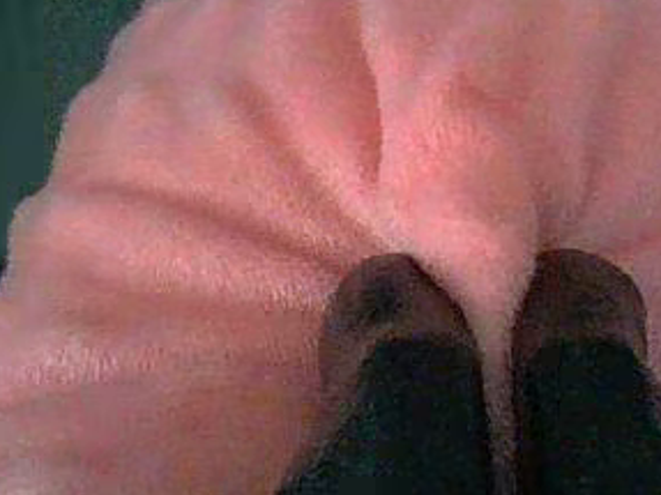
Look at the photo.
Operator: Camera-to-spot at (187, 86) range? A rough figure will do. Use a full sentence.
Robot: Looking through the camera, the spot at (187, 86) is about 126 millimeters away.
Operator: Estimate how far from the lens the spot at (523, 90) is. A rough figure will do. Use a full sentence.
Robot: From where the picture was taken, the spot at (523, 90) is about 107 millimeters away.
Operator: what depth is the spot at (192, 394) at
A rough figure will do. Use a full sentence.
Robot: Judging by eye, the spot at (192, 394) is 98 millimeters from the camera.
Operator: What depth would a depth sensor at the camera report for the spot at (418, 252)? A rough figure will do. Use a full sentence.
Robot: Looking through the camera, the spot at (418, 252) is about 94 millimeters away.
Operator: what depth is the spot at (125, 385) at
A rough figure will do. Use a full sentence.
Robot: The image puts the spot at (125, 385) at a depth of 100 millimeters.
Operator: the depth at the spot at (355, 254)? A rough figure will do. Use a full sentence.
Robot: Relative to the camera, the spot at (355, 254) sits at a depth of 105 millimeters.
